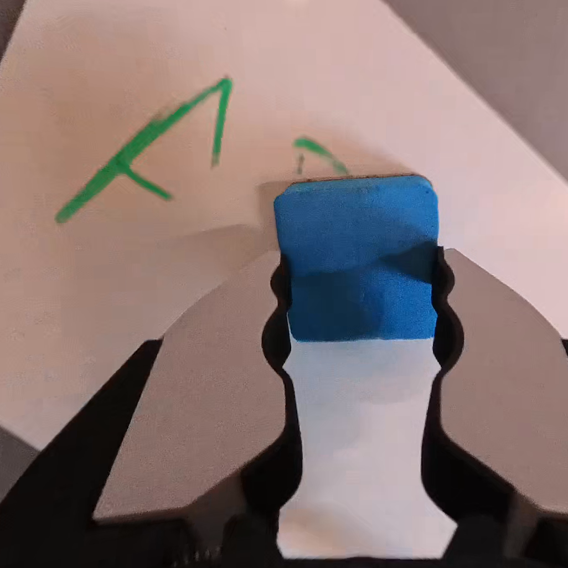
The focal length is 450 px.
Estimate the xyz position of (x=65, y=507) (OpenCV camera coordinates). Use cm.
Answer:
(-2.9, 3.1, 6.9)

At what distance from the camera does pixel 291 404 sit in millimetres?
79

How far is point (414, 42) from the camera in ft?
0.421

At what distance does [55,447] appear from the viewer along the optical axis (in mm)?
79

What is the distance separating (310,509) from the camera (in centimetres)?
20.6

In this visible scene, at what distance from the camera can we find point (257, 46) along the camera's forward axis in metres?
0.141

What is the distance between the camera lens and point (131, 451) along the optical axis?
0.075 m

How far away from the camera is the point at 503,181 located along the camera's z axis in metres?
0.135

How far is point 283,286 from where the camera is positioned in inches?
4.86

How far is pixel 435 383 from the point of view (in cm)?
7.8
